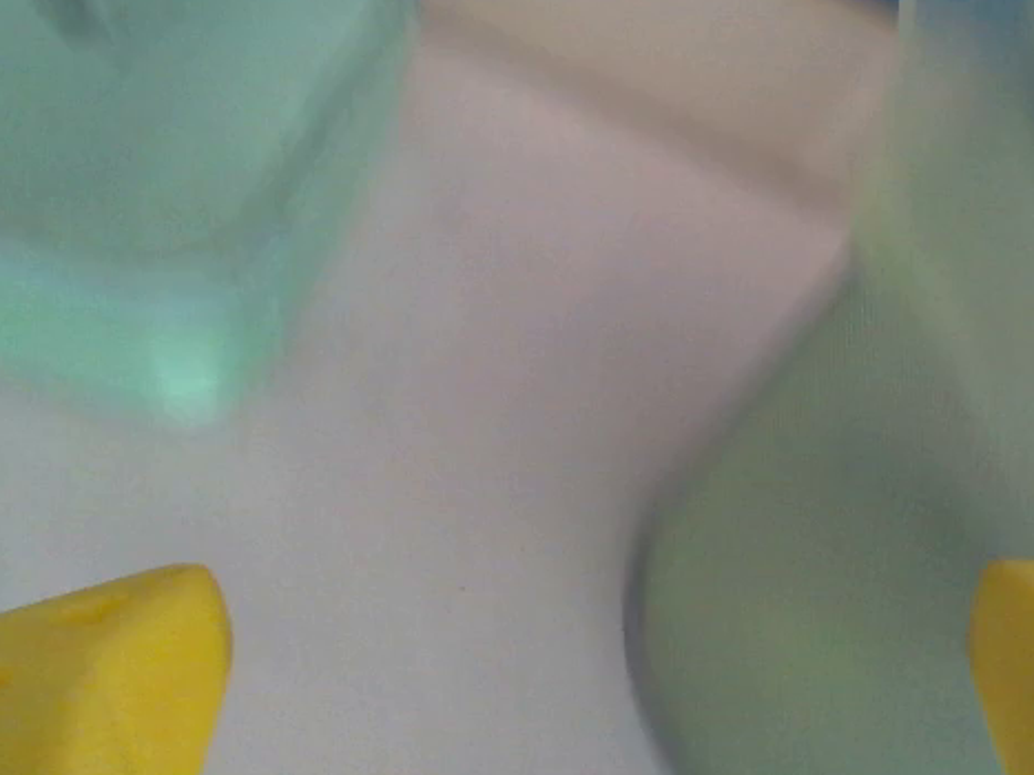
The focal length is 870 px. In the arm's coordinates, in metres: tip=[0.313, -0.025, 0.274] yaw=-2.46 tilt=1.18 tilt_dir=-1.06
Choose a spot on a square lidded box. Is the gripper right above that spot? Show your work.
Square lidded box: pixel (116, 87)
Where the gripper would land: below the image
Gap right in the image: about -0.124 m
Gap up in the image: about 0.231 m
Image right, in the arm's axes = (cos(yaw), sin(yaw)) = (cos(-2.46), sin(-2.46)) = (-0.777, -0.630)
Image up, in the arm's axes = (-sin(yaw), cos(yaw)) = (0.630, -0.777)
Move = gap right * image right + gap up * image up = -0.124 * (-0.777, -0.630) + 0.231 * (0.630, -0.777) = (0.242, -0.101) m
Target = tip + move = (0.313, -0.025) + (0.242, -0.101) = (0.555, -0.126) m
Length of the move = sqrt(0.242^2 + (-0.101)^2) = 0.262 m
Lined up (within 0.02 m)? 0.262 >= 0.02, so no
